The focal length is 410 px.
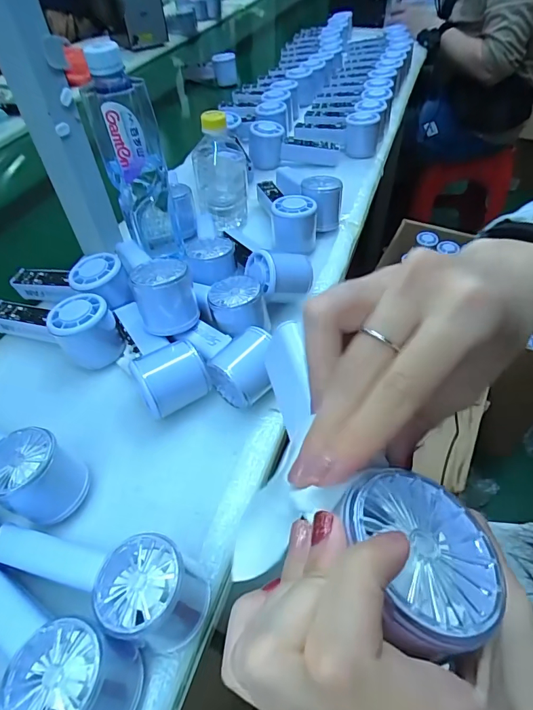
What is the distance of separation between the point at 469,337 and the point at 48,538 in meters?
0.300

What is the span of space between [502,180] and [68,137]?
4.953 feet

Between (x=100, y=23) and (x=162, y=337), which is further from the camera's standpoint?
(x=100, y=23)

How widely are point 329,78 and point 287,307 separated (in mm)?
698

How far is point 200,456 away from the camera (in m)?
0.360

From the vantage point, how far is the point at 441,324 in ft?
0.466

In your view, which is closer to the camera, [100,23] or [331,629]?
[331,629]

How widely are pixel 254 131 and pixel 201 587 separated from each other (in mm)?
653

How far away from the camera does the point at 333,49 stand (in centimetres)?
96.4

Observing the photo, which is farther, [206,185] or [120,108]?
[206,185]

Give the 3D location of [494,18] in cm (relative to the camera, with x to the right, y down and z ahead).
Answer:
(54.7, -80.9, 98.9)

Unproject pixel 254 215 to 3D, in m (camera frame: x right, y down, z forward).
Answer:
(-0.017, -0.204, 0.601)

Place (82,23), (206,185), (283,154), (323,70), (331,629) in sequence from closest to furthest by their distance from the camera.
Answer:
(331,629)
(206,185)
(283,154)
(323,70)
(82,23)

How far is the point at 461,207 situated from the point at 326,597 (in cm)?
180.7

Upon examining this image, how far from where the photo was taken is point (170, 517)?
0.327 meters

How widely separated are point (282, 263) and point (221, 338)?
4.28 inches

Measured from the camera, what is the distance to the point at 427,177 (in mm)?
1386

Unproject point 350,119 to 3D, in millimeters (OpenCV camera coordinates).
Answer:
(144, -401, 701)

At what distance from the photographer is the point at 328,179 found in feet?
1.803

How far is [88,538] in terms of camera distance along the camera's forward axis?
12.49 inches

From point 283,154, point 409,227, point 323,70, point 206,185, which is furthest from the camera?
point 409,227

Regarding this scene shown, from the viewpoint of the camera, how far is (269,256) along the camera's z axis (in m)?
0.430

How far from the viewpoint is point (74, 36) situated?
1.345m
